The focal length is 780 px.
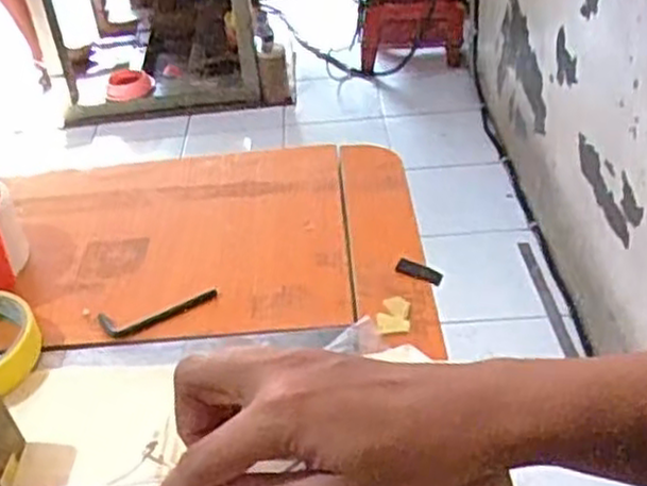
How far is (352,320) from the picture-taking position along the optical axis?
0.48 m

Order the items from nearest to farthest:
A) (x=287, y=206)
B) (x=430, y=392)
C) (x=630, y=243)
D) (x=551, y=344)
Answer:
(x=430, y=392), (x=287, y=206), (x=630, y=243), (x=551, y=344)

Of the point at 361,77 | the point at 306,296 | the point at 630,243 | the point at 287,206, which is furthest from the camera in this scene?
the point at 361,77

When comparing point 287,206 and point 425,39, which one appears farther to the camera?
point 425,39

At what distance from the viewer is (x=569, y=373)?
15.34 inches

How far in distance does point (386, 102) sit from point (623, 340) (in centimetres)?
148.7

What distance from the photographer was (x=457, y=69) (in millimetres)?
2880

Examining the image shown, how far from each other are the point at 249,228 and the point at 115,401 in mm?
187

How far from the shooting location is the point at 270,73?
2.76m

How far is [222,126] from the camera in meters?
2.61

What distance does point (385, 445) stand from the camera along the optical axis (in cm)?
34.0

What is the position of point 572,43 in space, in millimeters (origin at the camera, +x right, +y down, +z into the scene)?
(500, -404, 1625)

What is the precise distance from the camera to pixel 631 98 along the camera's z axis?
1.31m

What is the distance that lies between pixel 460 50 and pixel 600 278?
1500 millimetres

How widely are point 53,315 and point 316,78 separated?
2.46 metres

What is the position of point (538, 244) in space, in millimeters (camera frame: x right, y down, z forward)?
(519, 2, 1947)

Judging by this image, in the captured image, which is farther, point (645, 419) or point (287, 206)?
point (287, 206)

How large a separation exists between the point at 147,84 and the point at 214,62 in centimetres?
25.3

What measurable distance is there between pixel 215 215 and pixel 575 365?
296 mm

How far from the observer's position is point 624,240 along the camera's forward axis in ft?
4.70

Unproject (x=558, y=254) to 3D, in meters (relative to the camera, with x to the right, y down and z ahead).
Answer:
(0.570, 0.028, 1.957)

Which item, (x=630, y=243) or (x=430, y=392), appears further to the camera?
(x=630, y=243)

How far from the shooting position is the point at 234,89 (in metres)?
2.74
